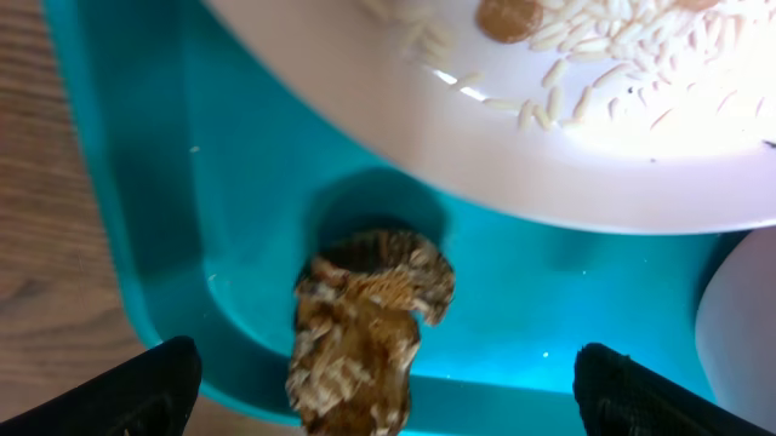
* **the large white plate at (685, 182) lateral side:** Right.
